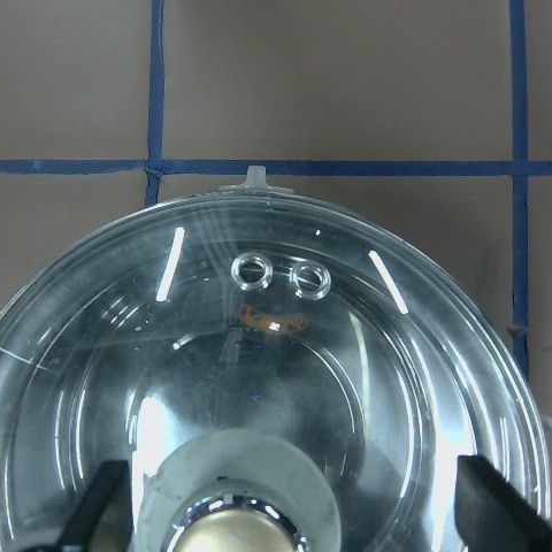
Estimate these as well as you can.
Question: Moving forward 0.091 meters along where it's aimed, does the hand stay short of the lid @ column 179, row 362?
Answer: yes

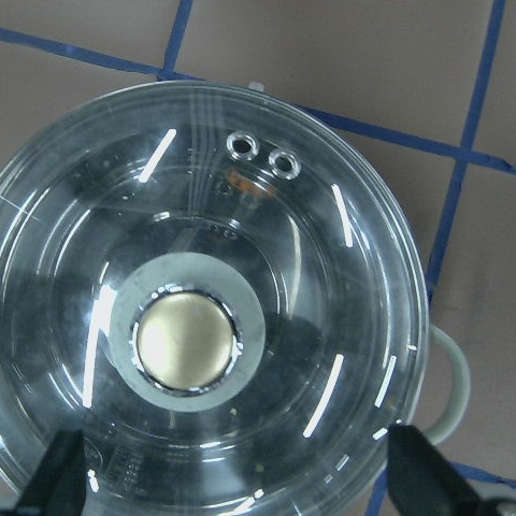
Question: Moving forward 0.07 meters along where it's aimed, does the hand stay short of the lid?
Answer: no

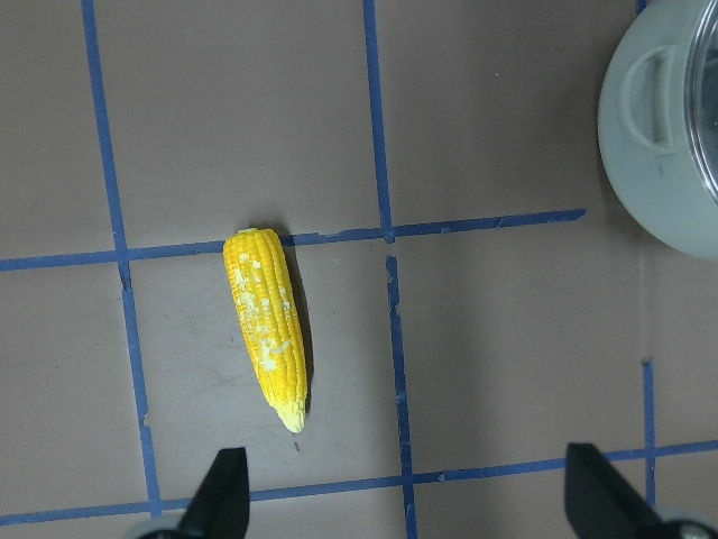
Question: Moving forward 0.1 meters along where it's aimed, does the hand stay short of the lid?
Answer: yes

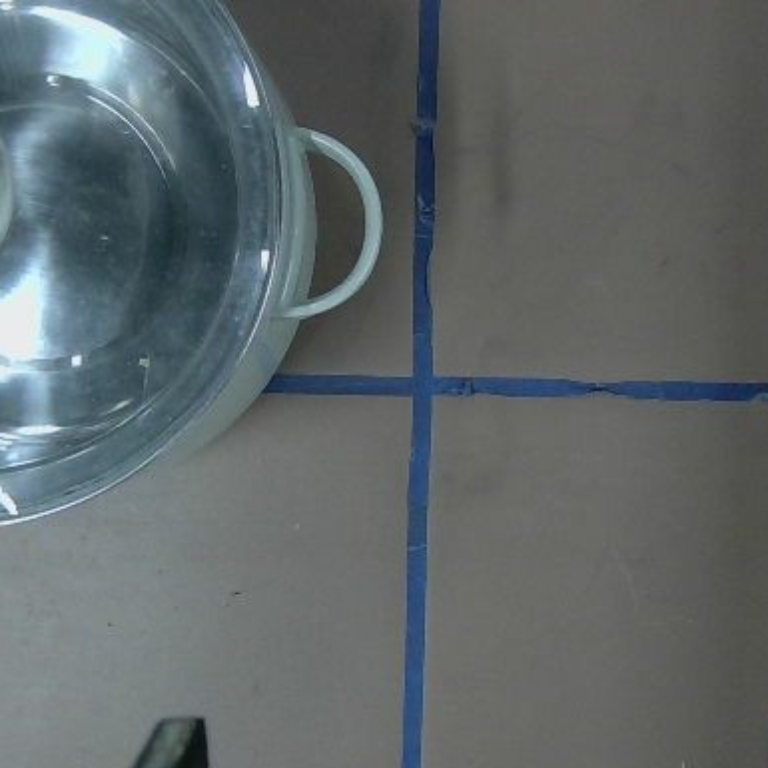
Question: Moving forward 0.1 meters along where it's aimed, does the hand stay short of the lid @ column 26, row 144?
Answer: yes

